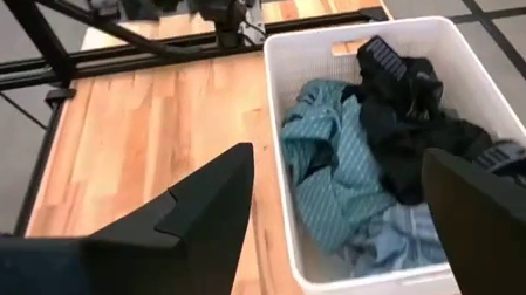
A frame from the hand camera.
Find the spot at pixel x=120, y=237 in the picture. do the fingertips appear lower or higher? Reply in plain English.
In the picture, the fingertips appear higher than the spot at pixel x=120, y=237.

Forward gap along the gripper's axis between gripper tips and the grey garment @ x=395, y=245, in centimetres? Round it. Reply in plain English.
Along where the gripper points, the separation between its tips and the grey garment @ x=395, y=245 is 24 cm.

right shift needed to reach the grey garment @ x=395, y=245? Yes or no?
yes

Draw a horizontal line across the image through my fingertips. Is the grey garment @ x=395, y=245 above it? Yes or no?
No.

